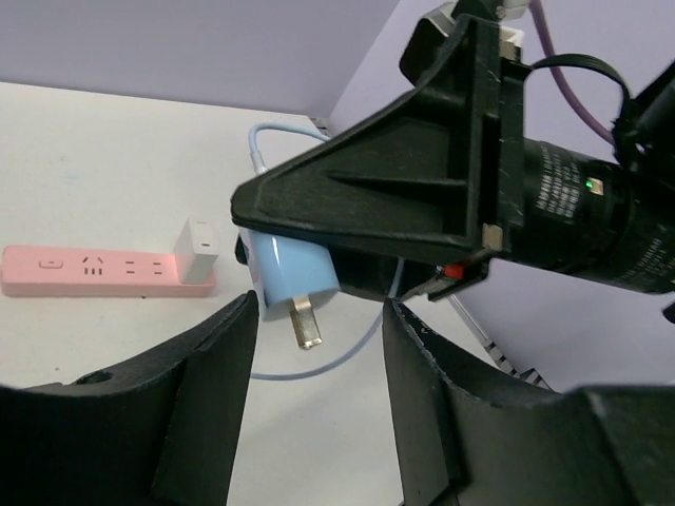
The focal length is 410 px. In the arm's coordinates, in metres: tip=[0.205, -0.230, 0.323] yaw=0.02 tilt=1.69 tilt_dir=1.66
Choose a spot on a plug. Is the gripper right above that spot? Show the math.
Plug: at (293, 276)
Spot straight below the gripper: (319, 304)
Offset right in the picture ≈ -0.015 m
Offset up in the picture ≈ -0.002 m
Picture right, in the arm's axes = (cos(yaw), sin(yaw)) = (cos(0.02), sin(0.02)) = (1.000, 0.020)
Picture up, in the arm's axes = (-sin(yaw), cos(yaw)) = (-0.020, 1.000)
Move = offset right × picture right + offset up × picture up = -0.015 × (1.000, 0.020) + (-0.002) × (-0.020, 1.000) = (-0.015, -0.002) m
New position = tip + move = (0.205, -0.230) + (-0.015, -0.002) = (0.190, -0.232) m
Distance to move = √((-0.015)² + (-0.002)²) = 0.015 m
Lined up (within 0.02 m)? 0.015 < 0.02, so yes
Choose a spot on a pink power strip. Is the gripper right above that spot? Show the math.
Pink power strip: at (36, 271)
Spot straight below the gripper: (319, 304)
Offset right in the picture ≈ -0.159 m
Offset up in the picture ≈ 0.174 m
Picture right, in the arm's axes = (cos(yaw), sin(yaw)) = (cos(0.02), sin(0.02)) = (1.000, 0.020)
Picture up, in the arm's axes = (-sin(yaw), cos(yaw)) = (-0.020, 1.000)
Move = offset right × picture right + offset up × picture up = -0.159 × (1.000, 0.020) + 0.174 × (-0.020, 1.000) = (-0.162, 0.171) m
New position = tip + move = (0.205, -0.230) + (-0.162, 0.171) = (0.043, -0.059) m
Distance to move = √((-0.162)² + 0.171²) = 0.236 m
Lined up (within 0.02 m)? 0.236 ≥ 0.02, so no
